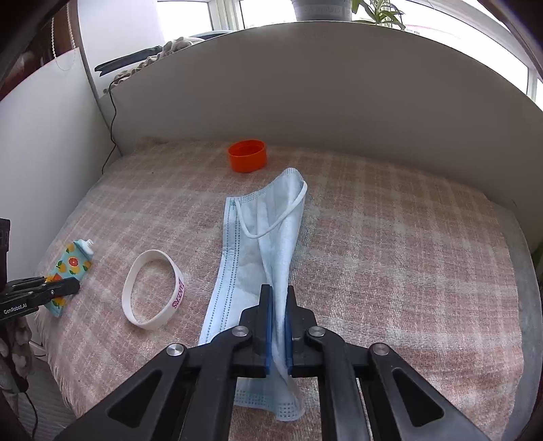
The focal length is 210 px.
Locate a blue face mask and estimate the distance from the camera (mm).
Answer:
(261, 237), 151 mm

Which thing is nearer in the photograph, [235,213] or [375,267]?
[375,267]

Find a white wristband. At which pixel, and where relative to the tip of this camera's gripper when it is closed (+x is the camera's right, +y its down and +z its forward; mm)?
(152, 288), offset (-105, 11, 25)

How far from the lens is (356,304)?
0.132 metres

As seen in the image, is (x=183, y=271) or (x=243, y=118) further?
(x=243, y=118)

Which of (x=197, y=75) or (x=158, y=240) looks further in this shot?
(x=197, y=75)

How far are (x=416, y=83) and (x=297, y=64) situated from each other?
0.467 ft

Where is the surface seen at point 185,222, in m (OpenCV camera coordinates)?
(-0.090, -0.012, 0.201)

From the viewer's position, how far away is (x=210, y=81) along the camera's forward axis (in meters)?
0.236

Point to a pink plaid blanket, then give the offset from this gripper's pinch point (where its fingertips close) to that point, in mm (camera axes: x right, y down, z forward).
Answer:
(407, 254), offset (113, -19, 20)

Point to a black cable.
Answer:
(111, 124)

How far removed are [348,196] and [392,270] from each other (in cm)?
8.8

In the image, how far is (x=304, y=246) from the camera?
166mm

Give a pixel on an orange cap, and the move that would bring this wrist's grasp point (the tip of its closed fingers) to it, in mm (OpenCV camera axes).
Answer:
(247, 156), offset (-30, -125, 97)

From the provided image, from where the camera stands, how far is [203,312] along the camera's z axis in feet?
0.455

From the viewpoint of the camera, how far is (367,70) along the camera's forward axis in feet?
0.528

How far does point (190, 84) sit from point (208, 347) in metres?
0.348

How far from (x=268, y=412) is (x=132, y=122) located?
0.546m

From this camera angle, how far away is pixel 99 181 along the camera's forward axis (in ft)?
1.136

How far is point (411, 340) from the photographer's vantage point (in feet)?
0.350

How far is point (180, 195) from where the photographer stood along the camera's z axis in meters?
0.232

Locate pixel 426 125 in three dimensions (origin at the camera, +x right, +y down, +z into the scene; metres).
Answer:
(0.186, -0.132, 0.175)
